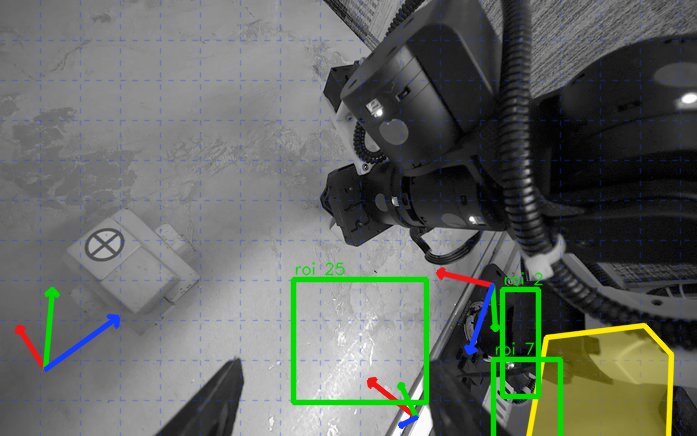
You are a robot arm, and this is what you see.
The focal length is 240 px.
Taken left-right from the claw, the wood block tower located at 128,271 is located 13.4 centimeters left.
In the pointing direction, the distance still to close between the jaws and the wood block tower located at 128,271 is 6.7 centimeters.
